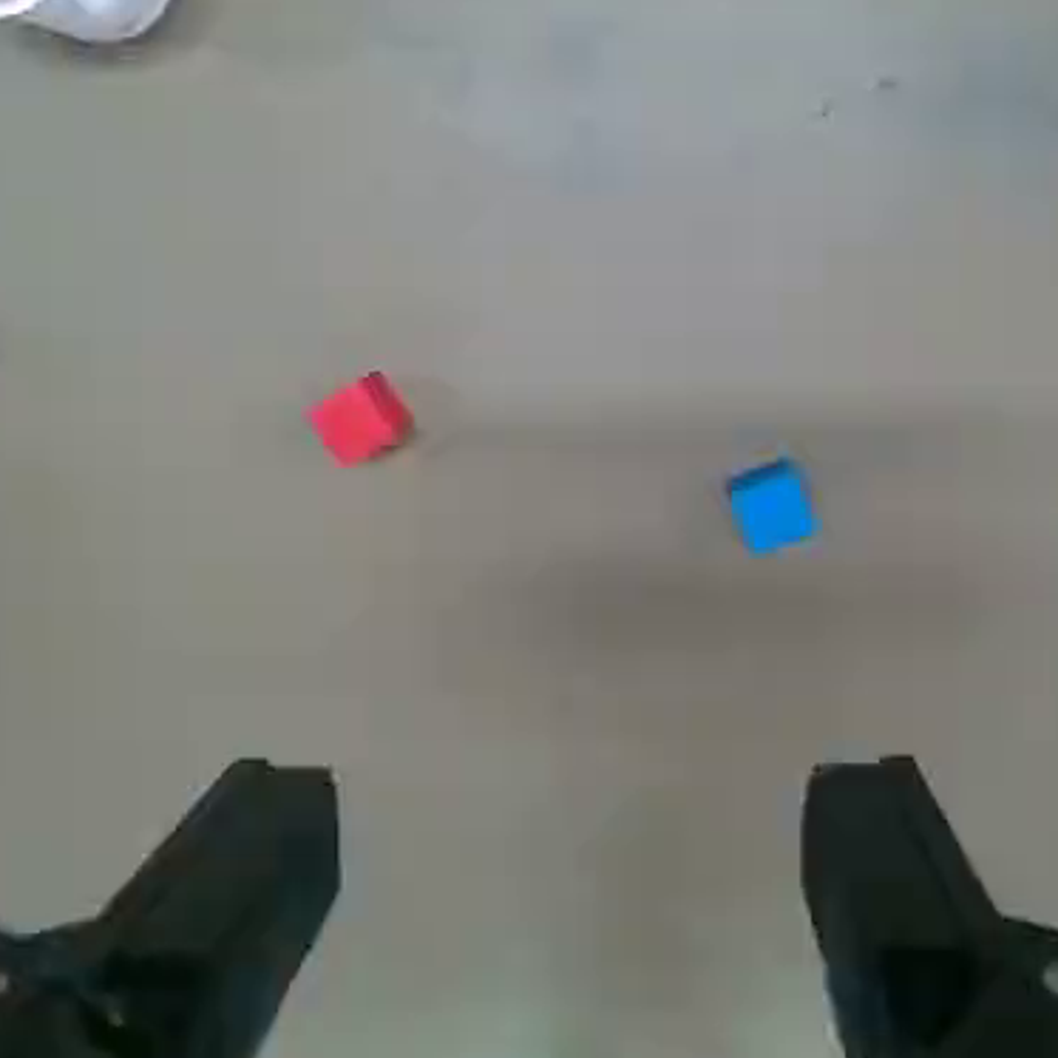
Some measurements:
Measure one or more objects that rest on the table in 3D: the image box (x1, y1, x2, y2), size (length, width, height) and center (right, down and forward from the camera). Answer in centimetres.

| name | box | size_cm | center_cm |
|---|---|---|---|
| blue cube | [729, 460, 817, 556] | [4.1, 3.9, 3.4] | [12.6, -1.4, 56.7] |
| red cube | [309, 372, 414, 465] | [4.3, 3.8, 3.3] | [-8.6, -5.8, 58.7] |

